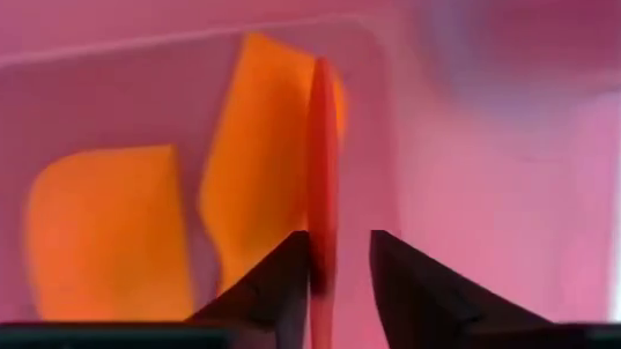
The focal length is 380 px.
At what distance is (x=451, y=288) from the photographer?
69 millimetres

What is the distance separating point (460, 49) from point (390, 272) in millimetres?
96

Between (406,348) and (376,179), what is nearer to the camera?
(406,348)

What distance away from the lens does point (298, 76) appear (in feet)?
0.384

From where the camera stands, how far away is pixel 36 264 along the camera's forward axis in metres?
0.097

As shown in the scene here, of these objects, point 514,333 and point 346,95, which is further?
point 346,95

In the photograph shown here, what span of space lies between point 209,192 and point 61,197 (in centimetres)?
3.9

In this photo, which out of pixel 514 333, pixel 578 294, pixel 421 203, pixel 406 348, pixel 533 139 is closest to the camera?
pixel 514 333

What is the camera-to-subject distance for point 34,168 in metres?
0.094

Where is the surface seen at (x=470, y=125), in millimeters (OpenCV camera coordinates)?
(64, -20, 151)

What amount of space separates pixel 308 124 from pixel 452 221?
78mm

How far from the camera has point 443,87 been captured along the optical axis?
0.464 feet

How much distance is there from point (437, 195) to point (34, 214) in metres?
0.135

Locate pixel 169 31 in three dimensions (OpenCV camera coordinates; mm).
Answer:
(-39, -39, 103)

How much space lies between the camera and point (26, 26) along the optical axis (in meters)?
0.089

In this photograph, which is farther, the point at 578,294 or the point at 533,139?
the point at 578,294

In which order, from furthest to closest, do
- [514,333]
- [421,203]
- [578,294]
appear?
1. [578,294]
2. [421,203]
3. [514,333]

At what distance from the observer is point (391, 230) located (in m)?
0.143

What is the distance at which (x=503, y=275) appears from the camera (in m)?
0.177

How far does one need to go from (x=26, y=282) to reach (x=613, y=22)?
0.822 feet

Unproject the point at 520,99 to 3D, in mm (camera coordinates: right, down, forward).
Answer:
(89, -31, 160)

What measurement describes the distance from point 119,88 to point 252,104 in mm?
36

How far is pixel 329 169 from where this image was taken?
12.1cm
